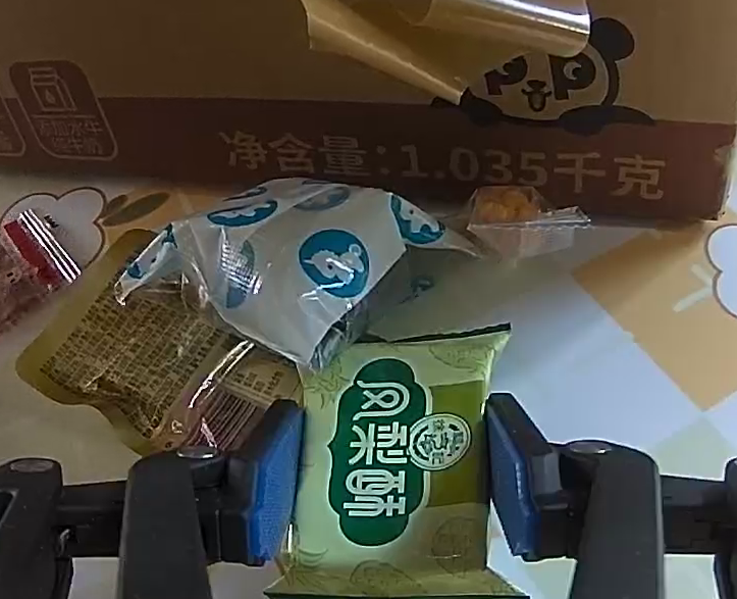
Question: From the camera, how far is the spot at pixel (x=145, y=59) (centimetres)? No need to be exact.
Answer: 21 cm or so.

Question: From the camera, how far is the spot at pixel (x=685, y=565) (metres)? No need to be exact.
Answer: That's 0.13 m.

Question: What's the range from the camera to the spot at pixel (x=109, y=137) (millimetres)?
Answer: Roughly 239 mm from the viewpoint.

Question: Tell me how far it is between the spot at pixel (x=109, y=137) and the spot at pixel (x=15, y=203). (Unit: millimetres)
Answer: That's roughly 56 mm.

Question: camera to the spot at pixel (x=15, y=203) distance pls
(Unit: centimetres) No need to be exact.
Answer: Maybe 26 cm.

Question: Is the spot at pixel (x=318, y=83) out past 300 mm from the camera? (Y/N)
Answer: N

